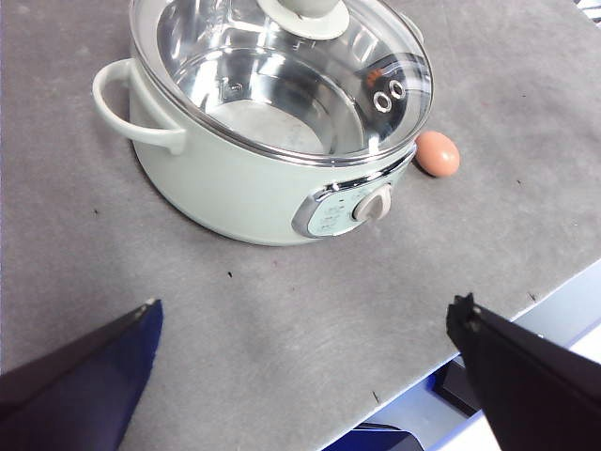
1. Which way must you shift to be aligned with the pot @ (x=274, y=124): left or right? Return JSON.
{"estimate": "left"}
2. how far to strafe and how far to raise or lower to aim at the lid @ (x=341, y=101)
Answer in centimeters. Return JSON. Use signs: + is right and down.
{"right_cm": 3.6, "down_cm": -3.8}
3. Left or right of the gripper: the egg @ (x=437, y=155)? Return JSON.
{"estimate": "right"}
